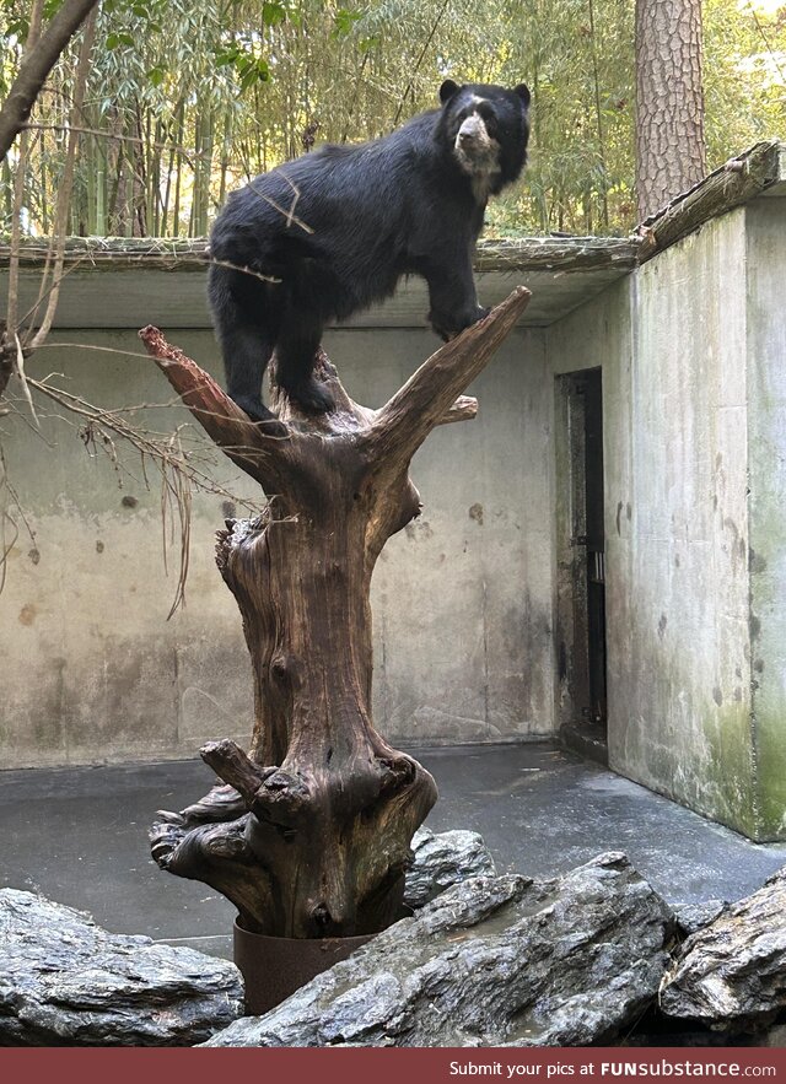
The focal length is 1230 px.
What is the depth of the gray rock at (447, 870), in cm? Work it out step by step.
Edges: (406, 873), (496, 872)
Real size ~ 28.0 cm
Apparent size = sqrt((496 - 406)**2 + (873 - 872)**2) = 90 px
Distance from the camera = focal length * real size / apparent size = 1230 * 28.0 / 90 = 382.7 cm
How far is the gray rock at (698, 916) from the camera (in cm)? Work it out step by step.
Edges: (678, 929), (727, 901)
Real size ~ 15.1 cm
Apparent size = sqrt((727 - 678)**2 + (929 - 901)**2) = 56 px
Distance from the camera = focal length * real size / apparent size = 1230 * 15.1 / 56 = 331.7 cm
